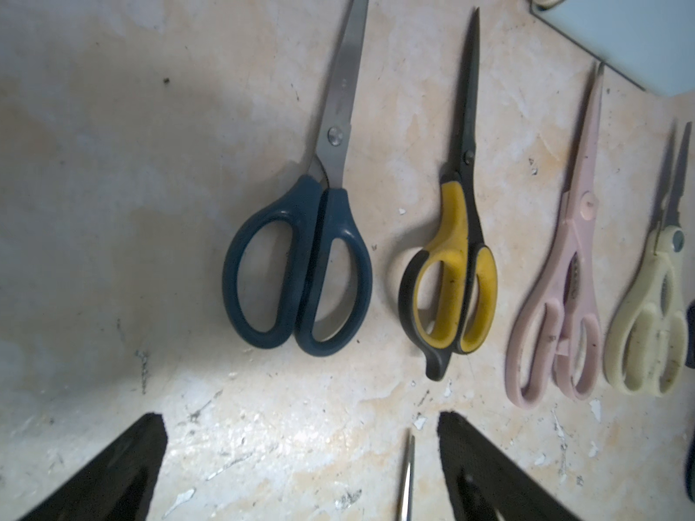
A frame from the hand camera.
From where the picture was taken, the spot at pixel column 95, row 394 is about 9.6 centimetres away.
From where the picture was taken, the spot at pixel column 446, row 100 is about 16.1 centimetres away.
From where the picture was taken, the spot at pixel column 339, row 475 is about 14.5 centimetres away.
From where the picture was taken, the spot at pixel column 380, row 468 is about 15.5 centimetres away.
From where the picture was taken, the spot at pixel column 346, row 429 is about 14.5 centimetres away.
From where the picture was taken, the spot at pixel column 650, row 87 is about 23.1 centimetres away.
